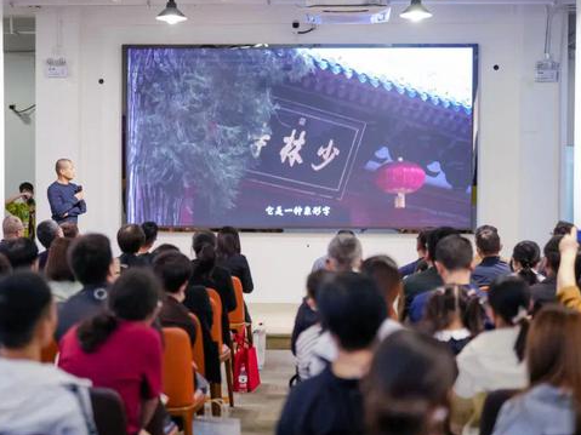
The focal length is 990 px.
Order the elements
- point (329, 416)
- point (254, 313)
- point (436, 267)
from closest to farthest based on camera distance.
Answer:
point (329, 416)
point (436, 267)
point (254, 313)

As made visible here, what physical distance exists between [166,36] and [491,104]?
11.7ft

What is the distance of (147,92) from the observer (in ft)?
35.0

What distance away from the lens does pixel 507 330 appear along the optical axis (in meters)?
3.30

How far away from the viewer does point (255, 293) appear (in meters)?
10.8

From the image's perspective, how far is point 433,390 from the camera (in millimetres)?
1610

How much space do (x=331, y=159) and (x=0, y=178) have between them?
11.3ft

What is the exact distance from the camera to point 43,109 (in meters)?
10.8

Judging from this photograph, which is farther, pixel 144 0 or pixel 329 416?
pixel 144 0

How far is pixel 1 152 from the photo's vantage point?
9.19 meters

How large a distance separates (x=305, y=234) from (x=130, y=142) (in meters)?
2.14

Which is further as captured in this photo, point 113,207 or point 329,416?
point 113,207

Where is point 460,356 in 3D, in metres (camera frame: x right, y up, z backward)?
(0.56, -0.46, -3.27)

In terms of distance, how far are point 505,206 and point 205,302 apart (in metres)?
6.15

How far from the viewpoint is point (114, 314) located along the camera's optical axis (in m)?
3.32

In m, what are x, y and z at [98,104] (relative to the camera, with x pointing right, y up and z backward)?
(-2.10, 1.23, -10.82)

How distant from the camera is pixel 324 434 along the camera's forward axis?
2.43m

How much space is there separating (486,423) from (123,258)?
11.8 ft

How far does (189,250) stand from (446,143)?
2.98 m

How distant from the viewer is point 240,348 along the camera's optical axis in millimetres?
6670

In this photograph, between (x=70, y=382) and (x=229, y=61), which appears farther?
(x=229, y=61)

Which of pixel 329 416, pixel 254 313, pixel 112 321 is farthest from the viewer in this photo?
pixel 254 313

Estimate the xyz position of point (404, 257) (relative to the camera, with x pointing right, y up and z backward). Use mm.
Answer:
(1228, -431, -10680)
